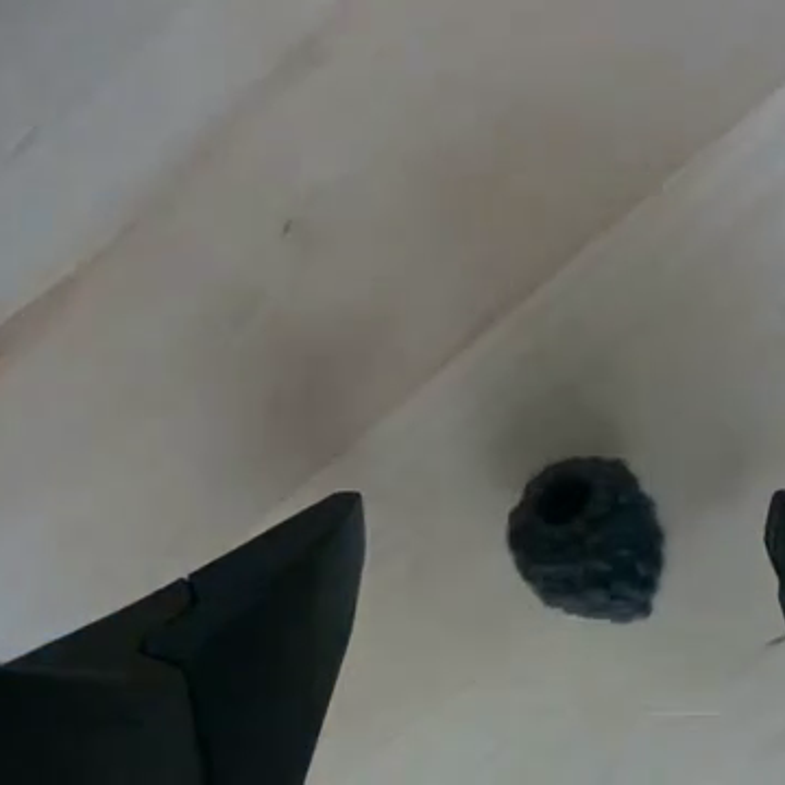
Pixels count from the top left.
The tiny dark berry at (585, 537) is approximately 2 cm in width.
